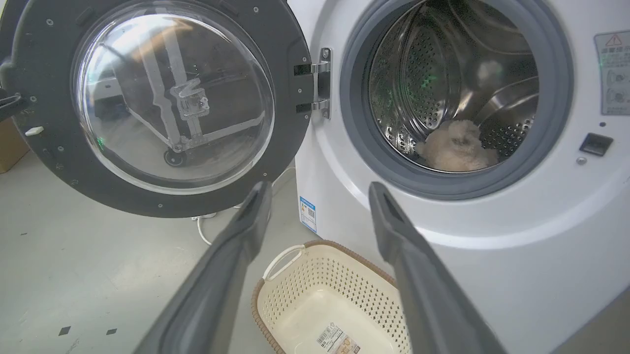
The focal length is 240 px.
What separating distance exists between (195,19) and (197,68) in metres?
0.07

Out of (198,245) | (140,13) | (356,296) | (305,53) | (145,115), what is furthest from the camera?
(198,245)

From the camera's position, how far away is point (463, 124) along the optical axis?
1.707 ft

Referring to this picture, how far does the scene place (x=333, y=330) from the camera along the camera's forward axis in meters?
0.57

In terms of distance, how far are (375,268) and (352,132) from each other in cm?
30.2

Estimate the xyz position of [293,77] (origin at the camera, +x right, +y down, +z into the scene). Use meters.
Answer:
(-0.049, -0.231, 0.480)

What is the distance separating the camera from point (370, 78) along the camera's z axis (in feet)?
1.74

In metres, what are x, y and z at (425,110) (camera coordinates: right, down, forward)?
(0.330, -0.257, 0.743)

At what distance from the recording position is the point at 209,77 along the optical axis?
393 millimetres

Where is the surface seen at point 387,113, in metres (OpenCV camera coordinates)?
(0.194, -0.225, 0.674)

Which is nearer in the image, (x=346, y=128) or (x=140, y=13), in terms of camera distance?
(x=140, y=13)

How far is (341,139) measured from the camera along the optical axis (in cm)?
56.2

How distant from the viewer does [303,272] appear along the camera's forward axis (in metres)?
0.61

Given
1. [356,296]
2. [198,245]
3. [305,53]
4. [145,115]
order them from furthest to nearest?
[198,245] → [356,296] → [305,53] → [145,115]

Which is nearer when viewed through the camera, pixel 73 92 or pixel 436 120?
pixel 73 92

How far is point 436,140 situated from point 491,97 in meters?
0.20

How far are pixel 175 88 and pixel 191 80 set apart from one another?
0.03 meters

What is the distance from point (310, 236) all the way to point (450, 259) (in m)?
0.45

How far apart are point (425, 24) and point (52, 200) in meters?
1.61

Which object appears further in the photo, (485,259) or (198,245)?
(198,245)

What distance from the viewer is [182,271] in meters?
0.73

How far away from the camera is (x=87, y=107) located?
0.35 m

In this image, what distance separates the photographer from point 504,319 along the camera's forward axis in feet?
1.38
